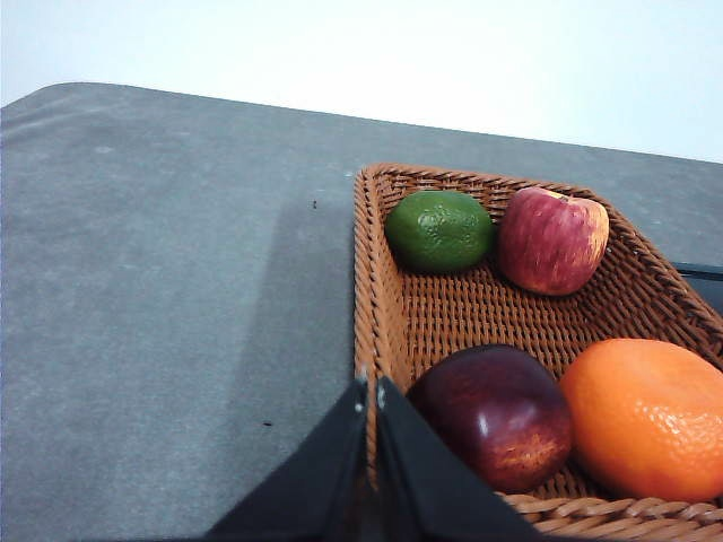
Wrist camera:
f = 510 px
Could you tell me how far apart the point at 313,82 and the red-yellow apple at 552,239 really are?
Options: 27.3 centimeters | 47.1 centimeters | 81.3 centimeters | 15.8 centimeters
=> 47.1 centimeters
Hey, which is nearer the camera, the red-yellow apple at 552,239 or the orange at 650,417?
Options: the red-yellow apple | the orange
=> the orange
Tell me how far into the scene the dark red fruit at 497,414 sits, measured from the camera.
Options: 40.1 centimeters | 19.4 centimeters
=> 19.4 centimeters
If I'm looking through this camera, how far away is the green citrus fruit at 440,232?
Options: 34.3 centimeters | 68.7 centimeters
=> 34.3 centimeters
